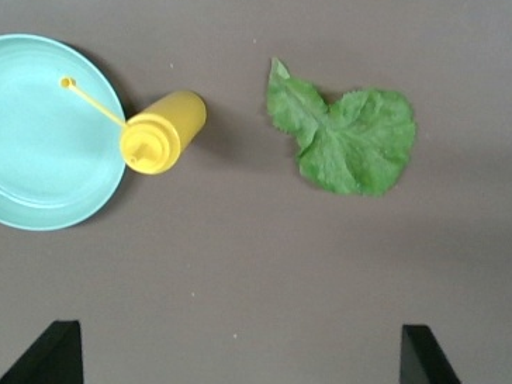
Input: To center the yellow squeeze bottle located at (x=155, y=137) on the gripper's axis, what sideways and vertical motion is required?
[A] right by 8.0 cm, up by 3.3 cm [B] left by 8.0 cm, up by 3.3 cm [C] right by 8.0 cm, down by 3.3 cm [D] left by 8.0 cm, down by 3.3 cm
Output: B
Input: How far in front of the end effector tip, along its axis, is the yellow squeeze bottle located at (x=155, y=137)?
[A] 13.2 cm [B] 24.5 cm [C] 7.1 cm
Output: B
